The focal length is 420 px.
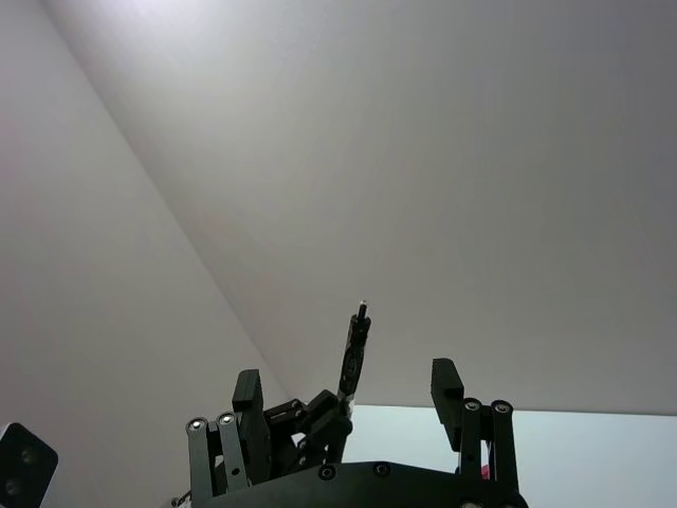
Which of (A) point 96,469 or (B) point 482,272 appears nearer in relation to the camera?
(B) point 482,272

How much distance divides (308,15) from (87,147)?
2.008 ft

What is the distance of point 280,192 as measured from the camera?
2.279ft

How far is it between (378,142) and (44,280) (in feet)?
2.21

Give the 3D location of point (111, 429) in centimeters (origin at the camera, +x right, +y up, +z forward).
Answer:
(-43.3, -33.7, 79.7)

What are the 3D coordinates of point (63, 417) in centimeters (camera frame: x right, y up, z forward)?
(-49.4, -29.7, 75.1)

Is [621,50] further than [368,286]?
No

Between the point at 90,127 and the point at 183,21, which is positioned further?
the point at 90,127

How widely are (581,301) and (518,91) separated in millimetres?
243

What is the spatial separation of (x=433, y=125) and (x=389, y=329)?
1.160 ft

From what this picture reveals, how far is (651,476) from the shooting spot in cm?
42.2

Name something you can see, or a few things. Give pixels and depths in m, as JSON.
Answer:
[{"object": "black pen", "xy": [354, 355], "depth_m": 0.235}]

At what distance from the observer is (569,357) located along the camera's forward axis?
20.20 inches

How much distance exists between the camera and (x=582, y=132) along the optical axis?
387 millimetres

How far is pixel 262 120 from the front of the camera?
25.08 inches

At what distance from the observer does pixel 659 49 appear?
1.075ft

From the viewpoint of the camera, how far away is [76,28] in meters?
0.83

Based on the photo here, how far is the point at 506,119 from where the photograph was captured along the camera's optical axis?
42.2 centimetres
